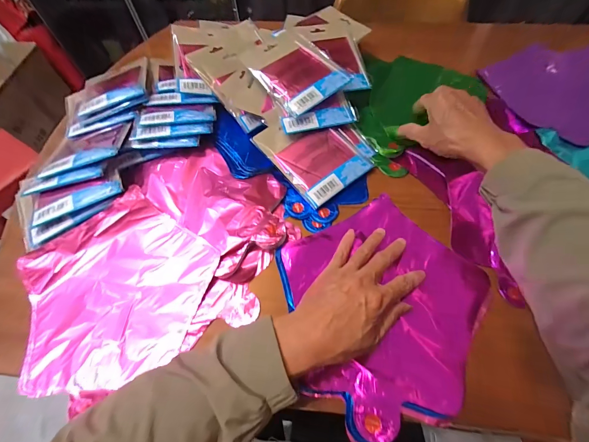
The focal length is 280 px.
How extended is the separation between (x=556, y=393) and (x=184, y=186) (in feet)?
1.638

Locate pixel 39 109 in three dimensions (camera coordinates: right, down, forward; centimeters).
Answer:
(-116.0, -50.6, 128.2)

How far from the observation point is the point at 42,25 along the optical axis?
4.460ft

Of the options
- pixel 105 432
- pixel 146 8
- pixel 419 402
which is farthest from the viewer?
pixel 146 8

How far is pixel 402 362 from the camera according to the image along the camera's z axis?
300 mm

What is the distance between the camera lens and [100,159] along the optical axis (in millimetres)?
394

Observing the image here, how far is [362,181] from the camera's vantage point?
1.376 feet

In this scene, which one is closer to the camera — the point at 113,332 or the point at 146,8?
the point at 113,332

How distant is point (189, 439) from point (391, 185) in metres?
0.379

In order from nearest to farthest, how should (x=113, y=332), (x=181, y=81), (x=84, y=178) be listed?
(x=113, y=332) < (x=84, y=178) < (x=181, y=81)

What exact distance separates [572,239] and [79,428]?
17.01 inches

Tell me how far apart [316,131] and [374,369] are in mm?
326

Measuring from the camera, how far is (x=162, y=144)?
0.437 m

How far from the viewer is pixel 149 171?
438mm

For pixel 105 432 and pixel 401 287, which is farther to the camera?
pixel 401 287

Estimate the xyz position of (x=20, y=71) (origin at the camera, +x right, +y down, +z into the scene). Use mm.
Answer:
(-1201, -656, 1236)

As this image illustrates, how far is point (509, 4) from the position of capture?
1.242m

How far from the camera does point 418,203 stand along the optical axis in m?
0.402

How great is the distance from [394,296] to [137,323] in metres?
0.294

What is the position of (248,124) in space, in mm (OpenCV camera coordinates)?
(-75, -159, 465)

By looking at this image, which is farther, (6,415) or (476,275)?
(6,415)

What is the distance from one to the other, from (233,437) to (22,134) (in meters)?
1.638

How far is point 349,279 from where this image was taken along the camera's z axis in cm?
30.6
